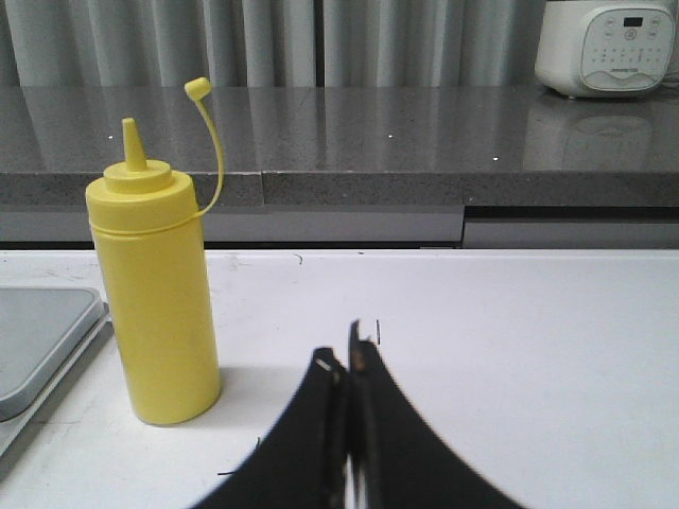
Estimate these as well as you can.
The white appliance at <607, 45> or the spot at pixel <582, 493>: which one is farther away from the camera?
The white appliance at <607, 45>

distance camera the spot at pixel <438, 65>
101.4 centimetres

Estimate the distance from the camera to the spot at pixel <198, 310>.
34.4 centimetres

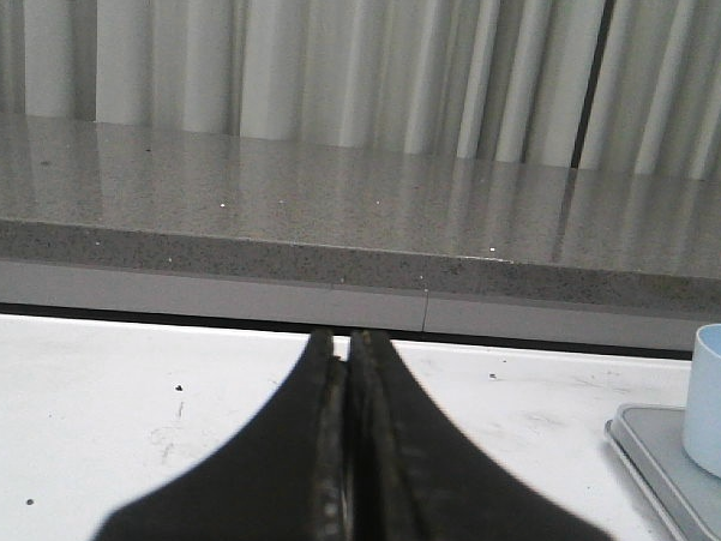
The cup at <716, 400> or the spot at pixel <419, 288>: which one is farther away from the camera?
The spot at pixel <419, 288>

distance camera the spot at pixel <380, 532>
7.2 centimetres

Estimate the distance from the camera to the spot at pixel <137, 450>.
41.2 centimetres

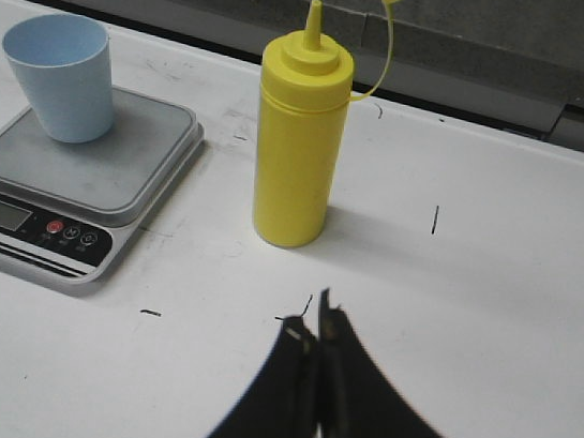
The spot at pixel <582, 33> or the bottle at <299, 142>: which one is farther away from the camera?
The spot at pixel <582, 33>

distance camera the cup at <62, 76>
39.1 centimetres

Estimate the distance from the camera to the spot at pixel <152, 262>.
42.9 centimetres

